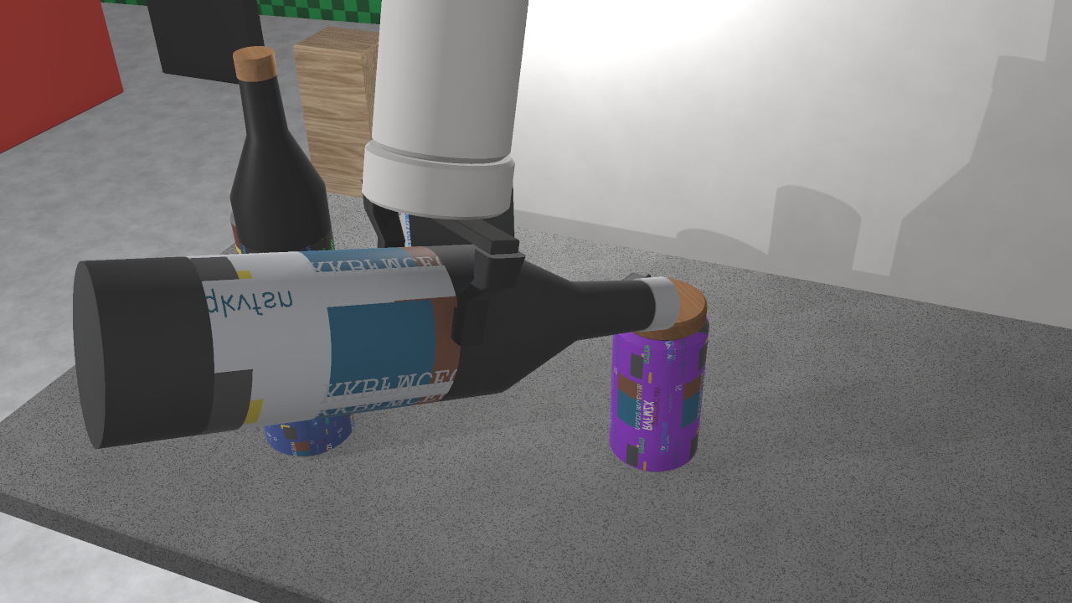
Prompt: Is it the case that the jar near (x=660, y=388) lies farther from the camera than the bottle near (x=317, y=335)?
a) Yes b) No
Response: a

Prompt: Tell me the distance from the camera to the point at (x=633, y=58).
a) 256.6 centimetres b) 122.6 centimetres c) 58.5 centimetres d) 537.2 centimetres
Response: b

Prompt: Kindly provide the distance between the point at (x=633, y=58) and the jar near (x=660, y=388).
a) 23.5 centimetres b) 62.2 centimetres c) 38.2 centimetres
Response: b

